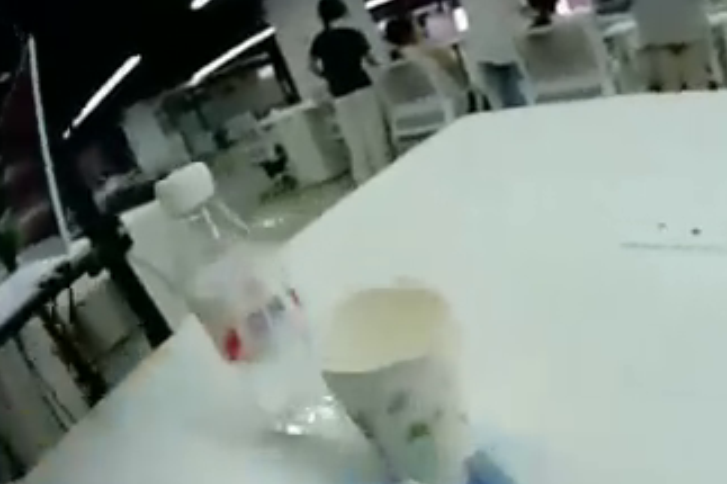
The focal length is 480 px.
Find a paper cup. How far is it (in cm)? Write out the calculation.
Pixel: (390, 343)
Endpoints: (338, 399), (458, 384)
Apparent span = sqrt((458 - 338)^2 + (399 - 384)^2) = 121 px
Physical span: about 5.5 cm
Distance = focal length * physical span / apparent span = 480 * 5.5 / 121 = 21.8 cm
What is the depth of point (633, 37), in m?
2.17
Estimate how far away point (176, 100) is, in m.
4.44
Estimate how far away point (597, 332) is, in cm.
28.2
